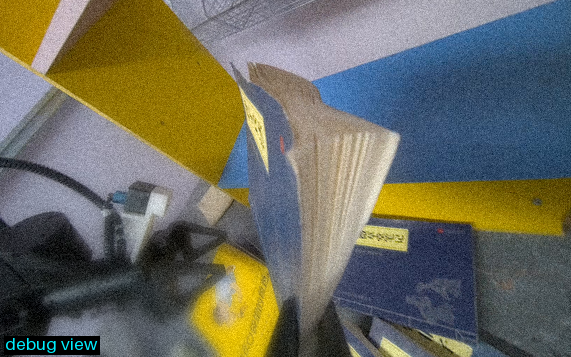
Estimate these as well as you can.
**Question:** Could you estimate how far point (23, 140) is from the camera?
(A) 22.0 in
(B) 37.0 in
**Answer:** A

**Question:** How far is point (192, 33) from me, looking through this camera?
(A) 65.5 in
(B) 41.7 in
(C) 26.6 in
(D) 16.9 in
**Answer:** D

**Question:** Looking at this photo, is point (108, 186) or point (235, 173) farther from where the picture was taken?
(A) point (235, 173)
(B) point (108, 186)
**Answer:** B

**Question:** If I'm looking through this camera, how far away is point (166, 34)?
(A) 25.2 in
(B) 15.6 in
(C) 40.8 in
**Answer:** B

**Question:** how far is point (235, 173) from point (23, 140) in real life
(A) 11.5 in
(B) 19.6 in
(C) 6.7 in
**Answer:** B

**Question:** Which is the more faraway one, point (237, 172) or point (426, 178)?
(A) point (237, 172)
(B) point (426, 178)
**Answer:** A

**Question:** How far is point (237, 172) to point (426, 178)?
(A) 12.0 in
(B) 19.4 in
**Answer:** A

